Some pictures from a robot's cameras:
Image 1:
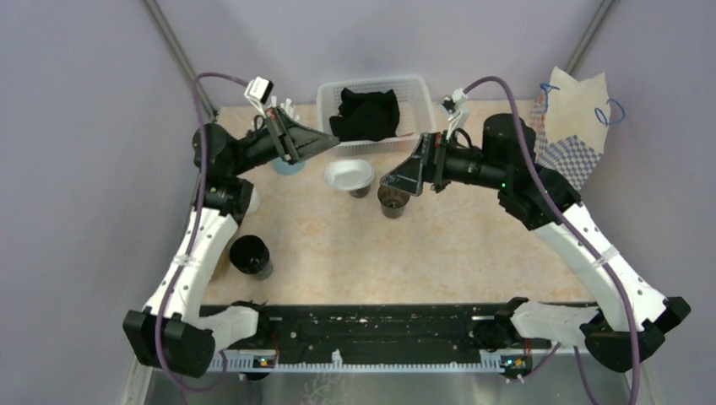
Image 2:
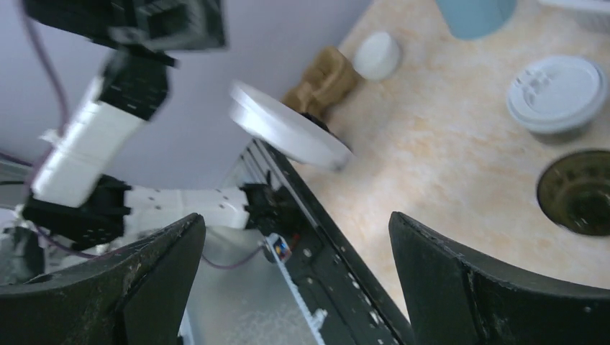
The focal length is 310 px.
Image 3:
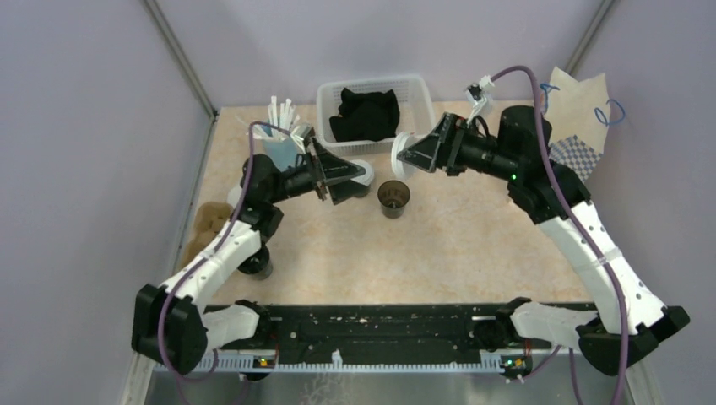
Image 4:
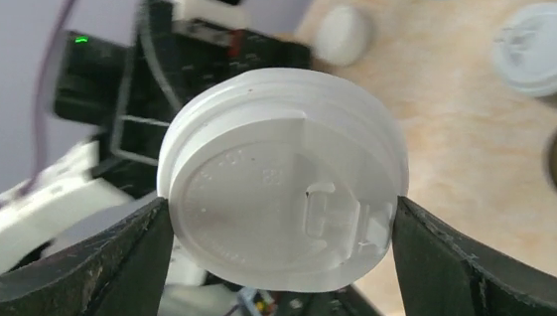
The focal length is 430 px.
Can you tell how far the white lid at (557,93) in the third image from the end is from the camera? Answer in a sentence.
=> Seen from the camera, the white lid at (557,93) in the third image from the end lies at a depth of 0.336 m.
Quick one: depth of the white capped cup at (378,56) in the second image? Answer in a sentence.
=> From where the picture was taken, the white capped cup at (378,56) in the second image is about 0.602 m away.
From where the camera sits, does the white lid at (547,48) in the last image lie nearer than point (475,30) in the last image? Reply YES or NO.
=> YES
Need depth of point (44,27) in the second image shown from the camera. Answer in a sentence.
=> The camera is separated from point (44,27) in the second image shown by 0.538 m.
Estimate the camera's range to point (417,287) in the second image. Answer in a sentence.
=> Seen from the camera, point (417,287) in the second image lies at a depth of 0.113 m.
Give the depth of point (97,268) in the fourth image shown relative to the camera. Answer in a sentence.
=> The distance from the camera to point (97,268) in the fourth image shown is 0.088 m.
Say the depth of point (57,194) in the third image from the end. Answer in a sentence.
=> From the look of it, point (57,194) in the third image from the end is 0.387 m from the camera.
